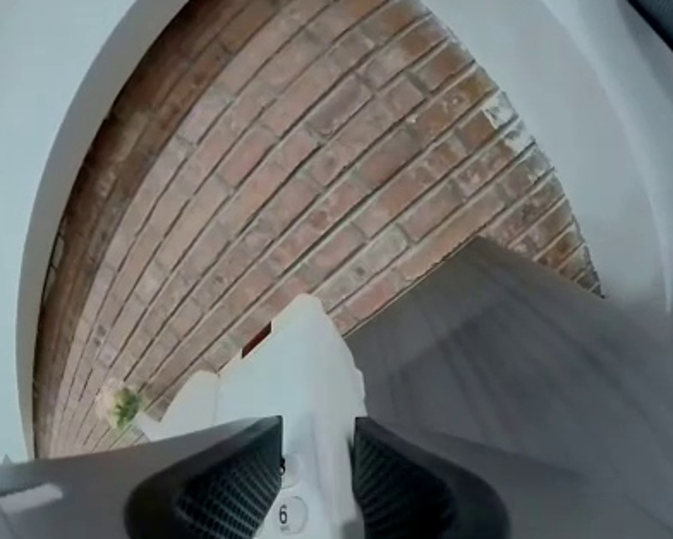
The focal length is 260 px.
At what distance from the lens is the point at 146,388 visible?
2.185 feet

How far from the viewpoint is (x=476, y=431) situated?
0.198 meters

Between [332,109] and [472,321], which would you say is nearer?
[472,321]

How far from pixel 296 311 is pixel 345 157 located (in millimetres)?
381

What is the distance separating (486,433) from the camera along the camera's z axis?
0.620ft

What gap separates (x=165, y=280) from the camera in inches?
21.44

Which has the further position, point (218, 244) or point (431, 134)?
point (218, 244)

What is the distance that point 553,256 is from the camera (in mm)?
480

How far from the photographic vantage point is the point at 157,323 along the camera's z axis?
0.583 m

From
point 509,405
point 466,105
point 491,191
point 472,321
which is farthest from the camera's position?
point 491,191

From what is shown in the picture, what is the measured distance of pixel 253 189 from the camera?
1.567ft

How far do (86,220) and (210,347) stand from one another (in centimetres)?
47.4

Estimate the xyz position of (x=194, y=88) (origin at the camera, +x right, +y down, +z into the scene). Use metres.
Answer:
(-0.268, -0.362, 0.417)

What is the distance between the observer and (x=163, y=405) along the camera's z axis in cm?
68.4

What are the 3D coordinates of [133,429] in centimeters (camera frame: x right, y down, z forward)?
(-82.9, 64.2, 75.7)

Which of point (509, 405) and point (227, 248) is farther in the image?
point (227, 248)

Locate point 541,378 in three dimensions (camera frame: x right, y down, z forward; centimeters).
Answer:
(18.8, 9.4, 19.0)

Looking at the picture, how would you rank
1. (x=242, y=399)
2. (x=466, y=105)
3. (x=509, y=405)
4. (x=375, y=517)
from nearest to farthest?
(x=375, y=517) → (x=242, y=399) → (x=509, y=405) → (x=466, y=105)

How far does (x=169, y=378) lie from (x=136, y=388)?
0.622 feet

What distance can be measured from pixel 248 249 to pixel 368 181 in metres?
0.272

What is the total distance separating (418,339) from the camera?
37.2 centimetres

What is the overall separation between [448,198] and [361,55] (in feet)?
0.987

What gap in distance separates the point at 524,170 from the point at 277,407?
1.874 ft
